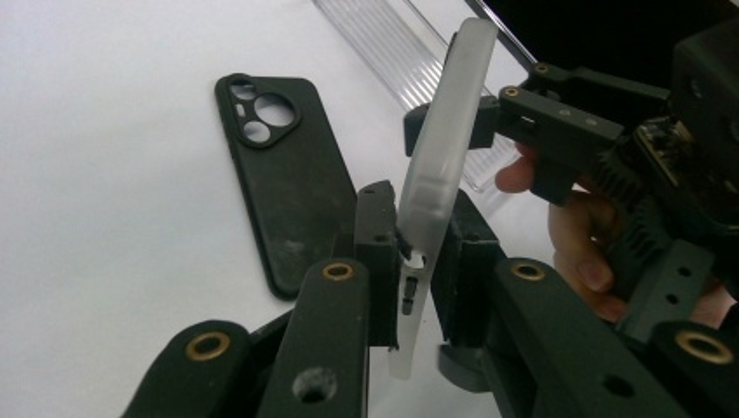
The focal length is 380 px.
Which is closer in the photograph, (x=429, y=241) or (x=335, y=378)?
(x=335, y=378)

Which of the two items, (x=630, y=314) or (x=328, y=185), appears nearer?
(x=630, y=314)

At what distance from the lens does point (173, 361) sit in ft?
0.179

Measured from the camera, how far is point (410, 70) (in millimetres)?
374

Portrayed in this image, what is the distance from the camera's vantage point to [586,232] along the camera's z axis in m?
0.177

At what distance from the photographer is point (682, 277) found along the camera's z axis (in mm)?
109

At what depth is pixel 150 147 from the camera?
23.1 centimetres

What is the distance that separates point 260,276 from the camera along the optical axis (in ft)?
0.743

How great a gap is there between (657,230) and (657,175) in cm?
2.0

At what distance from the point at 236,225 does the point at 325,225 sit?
55 mm

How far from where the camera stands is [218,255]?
22.1 cm

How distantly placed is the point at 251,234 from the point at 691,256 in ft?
0.688

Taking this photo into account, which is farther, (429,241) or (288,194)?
(288,194)

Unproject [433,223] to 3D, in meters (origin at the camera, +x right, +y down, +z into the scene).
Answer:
(0.014, 0.003, 0.082)

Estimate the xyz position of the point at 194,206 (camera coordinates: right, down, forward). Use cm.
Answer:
(-10.6, -0.2, 22.7)

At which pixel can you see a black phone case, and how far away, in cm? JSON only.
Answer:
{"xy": [284, 175], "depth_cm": 25.2}

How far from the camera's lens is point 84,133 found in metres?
0.218

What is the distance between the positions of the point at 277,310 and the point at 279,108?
0.481 feet
